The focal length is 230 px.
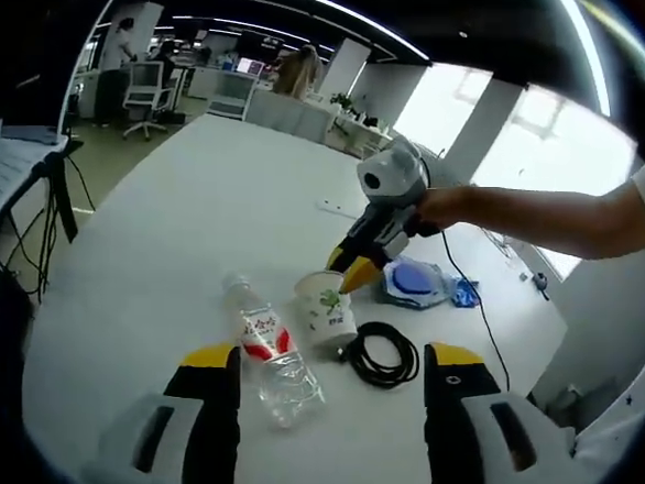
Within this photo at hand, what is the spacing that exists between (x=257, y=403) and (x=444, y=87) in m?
4.682

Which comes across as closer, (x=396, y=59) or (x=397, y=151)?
(x=397, y=151)

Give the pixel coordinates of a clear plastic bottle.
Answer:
(269,353)

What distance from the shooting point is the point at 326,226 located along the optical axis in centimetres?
49.4

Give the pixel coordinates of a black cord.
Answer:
(482, 309)

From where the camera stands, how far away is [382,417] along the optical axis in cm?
21.5

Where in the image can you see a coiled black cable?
(380, 355)

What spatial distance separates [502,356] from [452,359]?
0.528m

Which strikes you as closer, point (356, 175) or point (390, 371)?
point (390, 371)

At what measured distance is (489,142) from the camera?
2235mm

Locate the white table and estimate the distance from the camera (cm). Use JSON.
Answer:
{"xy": [194, 227], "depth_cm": 33.3}

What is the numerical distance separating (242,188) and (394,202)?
33.6 centimetres

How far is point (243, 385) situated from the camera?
0.637ft

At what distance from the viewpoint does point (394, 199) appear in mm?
273

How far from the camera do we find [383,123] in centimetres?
357.9

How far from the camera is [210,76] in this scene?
143.02 inches

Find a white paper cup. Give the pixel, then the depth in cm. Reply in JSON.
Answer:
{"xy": [326, 310], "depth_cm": 25.2}

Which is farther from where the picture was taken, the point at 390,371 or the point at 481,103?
the point at 481,103

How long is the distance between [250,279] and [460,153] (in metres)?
3.413

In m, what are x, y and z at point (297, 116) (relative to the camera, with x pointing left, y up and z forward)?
(0.129, 0.633, 1.040)

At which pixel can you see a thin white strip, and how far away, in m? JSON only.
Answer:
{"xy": [335, 207], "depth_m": 0.582}

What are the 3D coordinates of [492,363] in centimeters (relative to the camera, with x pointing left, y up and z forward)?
(-36.9, -26.5, 35.2)

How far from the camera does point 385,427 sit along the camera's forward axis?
20.4cm
